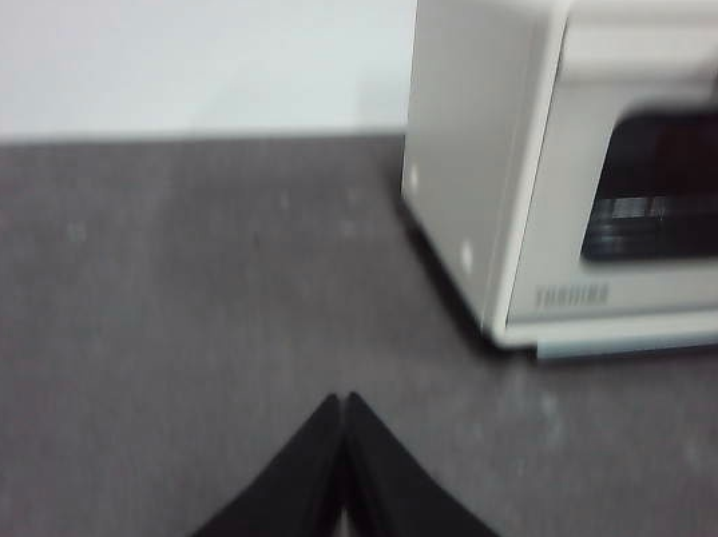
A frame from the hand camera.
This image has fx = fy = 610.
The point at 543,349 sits 14 in from the camera.
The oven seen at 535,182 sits 11 in from the camera.
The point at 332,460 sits 4 in from the camera.
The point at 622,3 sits 10 in from the camera.
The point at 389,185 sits 23 in from the camera.
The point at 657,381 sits 14 in from the camera.
